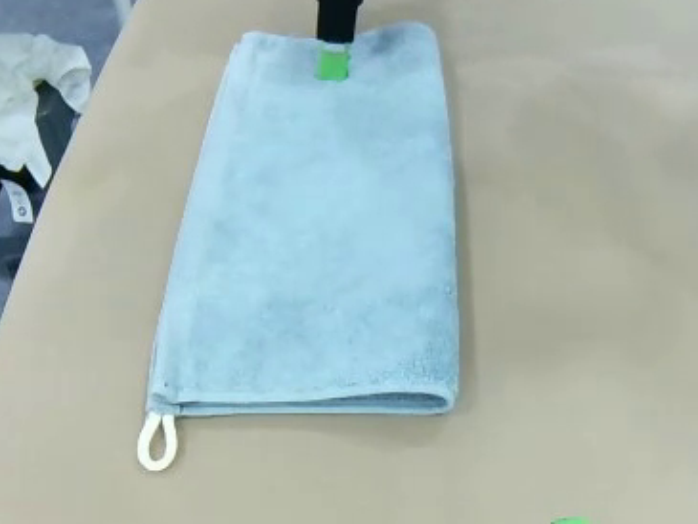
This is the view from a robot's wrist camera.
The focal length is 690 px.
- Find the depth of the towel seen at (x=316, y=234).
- About 43.9cm
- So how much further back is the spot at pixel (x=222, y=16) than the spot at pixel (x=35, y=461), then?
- About 27.3cm
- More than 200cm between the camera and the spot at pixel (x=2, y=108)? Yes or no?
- No
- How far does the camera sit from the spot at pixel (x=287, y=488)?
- About 33.5cm
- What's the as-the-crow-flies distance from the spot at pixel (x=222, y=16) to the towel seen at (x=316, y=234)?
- About 29.5cm
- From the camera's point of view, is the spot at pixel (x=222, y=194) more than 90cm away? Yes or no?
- No
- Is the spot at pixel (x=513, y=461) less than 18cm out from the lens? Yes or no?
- No
